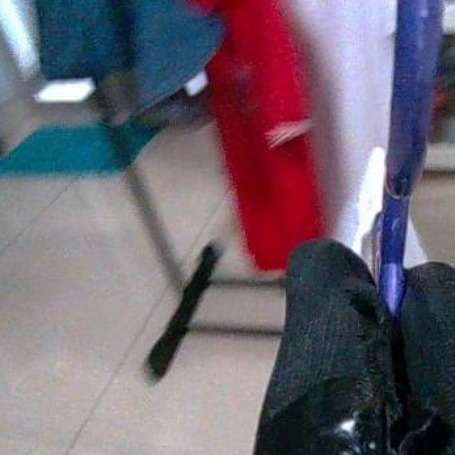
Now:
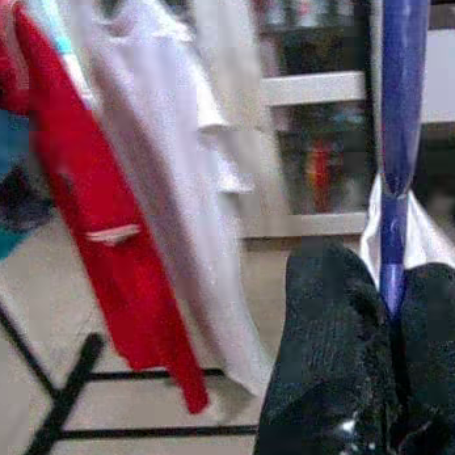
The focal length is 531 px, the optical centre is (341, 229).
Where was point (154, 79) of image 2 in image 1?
out of view
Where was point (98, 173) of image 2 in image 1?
[287, 74]
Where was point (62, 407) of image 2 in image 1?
[187, 303]
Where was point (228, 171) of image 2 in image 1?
hidden
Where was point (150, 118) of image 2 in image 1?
[333, 24]
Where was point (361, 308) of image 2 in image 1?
on the gripper
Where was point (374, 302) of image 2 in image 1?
on the gripper
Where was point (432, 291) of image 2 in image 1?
on the gripper
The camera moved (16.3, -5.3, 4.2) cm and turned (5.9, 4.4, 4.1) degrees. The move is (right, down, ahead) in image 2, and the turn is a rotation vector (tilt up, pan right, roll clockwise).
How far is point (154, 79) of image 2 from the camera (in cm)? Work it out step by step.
In image 1: out of view, so can't triangulate
Estimated depth ≈ 63.4 cm
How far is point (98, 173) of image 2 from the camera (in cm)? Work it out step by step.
In image 1: (287, 74)
Lens distortion: small
Without the rotation = (287, 74) rotated by (-5.9, -4.4, -4.1) degrees = (238, 136)
Shift in x = 238 - 98 = 140 px
Pixels from centre = 238 - 341 = -103 px
Depth = (focal length · move right - pixels from centre · move ahead) / shift = (531 · 16.3 - (-103) · 4.2) / 140 = (8655.3 - (-432.6)) / 140 = 9087.9 / 140 = 64.9 cm
